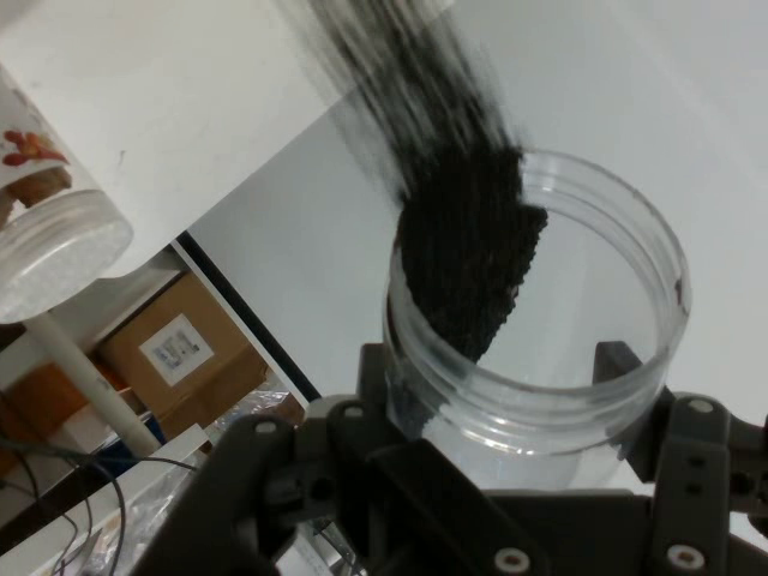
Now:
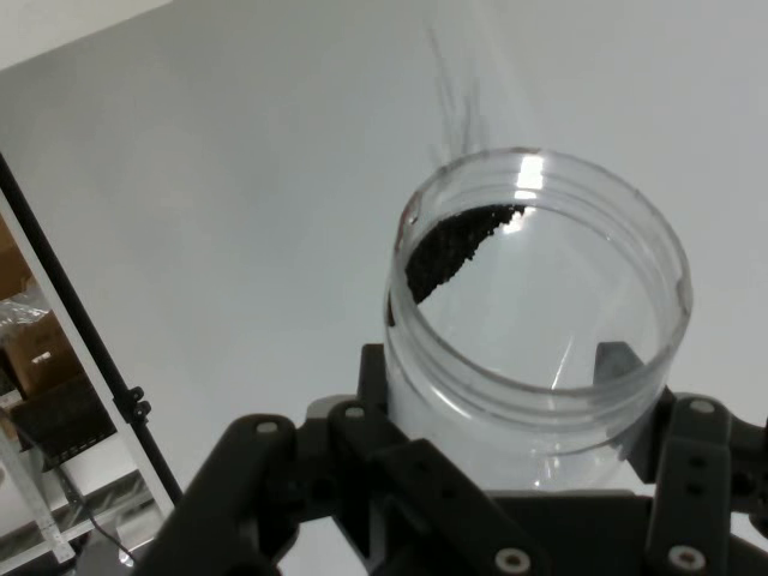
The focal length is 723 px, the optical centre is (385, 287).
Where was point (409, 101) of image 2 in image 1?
[565, 120]
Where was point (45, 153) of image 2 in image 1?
[255, 260]
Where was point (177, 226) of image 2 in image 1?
[377, 295]
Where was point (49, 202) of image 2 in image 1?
[268, 301]
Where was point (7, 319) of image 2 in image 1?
[257, 406]
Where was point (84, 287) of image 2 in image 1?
[312, 368]
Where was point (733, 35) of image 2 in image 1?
out of view
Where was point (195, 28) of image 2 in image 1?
[352, 116]
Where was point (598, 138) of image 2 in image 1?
out of view
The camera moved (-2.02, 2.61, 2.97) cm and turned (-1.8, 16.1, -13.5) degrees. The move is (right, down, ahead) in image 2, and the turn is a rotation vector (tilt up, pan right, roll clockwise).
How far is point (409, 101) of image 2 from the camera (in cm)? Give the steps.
In image 1: (565, 120)
Lens distortion: small
Without the rotation = (565, 120) rotated by (1.8, -16.1, 13.5) degrees = (396, 124)
Disparity in y = 124 - 101 = 23 px
Pixels from centre = 124 - 287 = -163 px
Depth = (focal length * move down - pixels from centre * move ahead) / disparity = (723 * 2.61 - (-163) * 2.97) / 23 = (1887.03 - (-484.11)) / 23 = 2371.14 / 23 = 103.1 cm
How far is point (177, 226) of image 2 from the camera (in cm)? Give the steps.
In image 1: (377, 295)
Lens distortion: small
Without the rotation = (377, 295) rotated by (1.8, -16.1, 13.5) degrees = (171, 245)
Disparity in y = 245 - 226 = 19 px
Pixels from centre = 245 - 287 = -42 px
Depth = (focal length * move down - pixels from centre * move ahead) / disparity = (723 * 2.61 - (-42) * 2.97) / 19 = (1887.03 - (-124.74)) / 19 = 2011.77 / 19 = 105.9 cm
